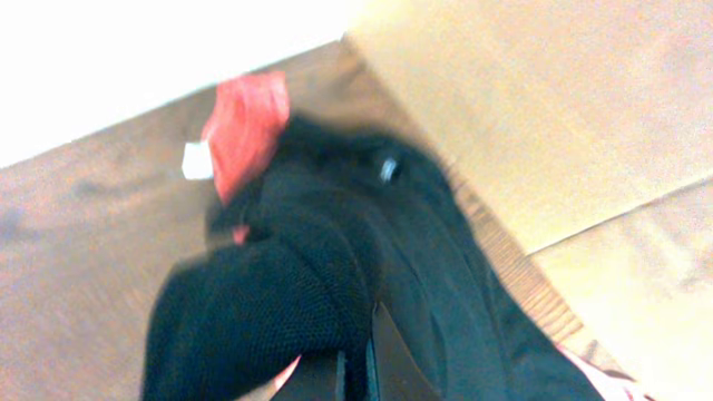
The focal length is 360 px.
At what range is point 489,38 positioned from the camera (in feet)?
1.174

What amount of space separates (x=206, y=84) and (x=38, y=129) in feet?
0.591

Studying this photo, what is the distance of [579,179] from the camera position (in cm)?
34.9

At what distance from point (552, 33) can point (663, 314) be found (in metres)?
0.289

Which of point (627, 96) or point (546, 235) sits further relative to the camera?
point (546, 235)

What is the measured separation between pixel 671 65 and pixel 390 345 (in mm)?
303

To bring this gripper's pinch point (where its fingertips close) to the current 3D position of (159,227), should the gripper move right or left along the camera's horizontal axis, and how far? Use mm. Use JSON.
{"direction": "left", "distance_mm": 204}

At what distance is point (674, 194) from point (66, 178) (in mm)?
570

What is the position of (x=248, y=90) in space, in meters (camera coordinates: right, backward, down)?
(-0.130, -0.450, -0.135)

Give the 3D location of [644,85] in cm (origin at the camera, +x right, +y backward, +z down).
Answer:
(21.6, -26.6, -8.4)

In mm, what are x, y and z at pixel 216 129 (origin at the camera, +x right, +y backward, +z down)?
(-161, -426, -82)

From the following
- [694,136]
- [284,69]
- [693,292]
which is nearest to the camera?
[694,136]

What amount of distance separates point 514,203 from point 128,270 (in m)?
0.427

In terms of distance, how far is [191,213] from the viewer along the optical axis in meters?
0.392

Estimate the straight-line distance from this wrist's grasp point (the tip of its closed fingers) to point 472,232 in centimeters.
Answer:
38.2

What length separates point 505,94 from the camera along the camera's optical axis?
1.225ft

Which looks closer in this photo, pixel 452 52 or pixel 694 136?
pixel 694 136

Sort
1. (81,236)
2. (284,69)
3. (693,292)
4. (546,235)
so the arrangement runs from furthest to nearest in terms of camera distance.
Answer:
(284,69) → (546,235) → (81,236) → (693,292)

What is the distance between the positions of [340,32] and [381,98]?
0.123 m

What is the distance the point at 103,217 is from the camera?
37.1 centimetres

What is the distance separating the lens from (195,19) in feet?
1.224

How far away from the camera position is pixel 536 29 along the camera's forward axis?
0.315 metres

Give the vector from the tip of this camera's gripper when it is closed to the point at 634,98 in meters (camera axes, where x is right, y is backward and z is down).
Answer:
(0.217, -0.181, -0.112)

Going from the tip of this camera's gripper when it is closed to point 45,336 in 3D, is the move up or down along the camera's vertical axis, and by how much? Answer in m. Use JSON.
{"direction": "down", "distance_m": 0.089}

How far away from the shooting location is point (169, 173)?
405mm

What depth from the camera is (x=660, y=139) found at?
0.275 meters

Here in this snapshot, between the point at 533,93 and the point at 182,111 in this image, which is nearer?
the point at 533,93
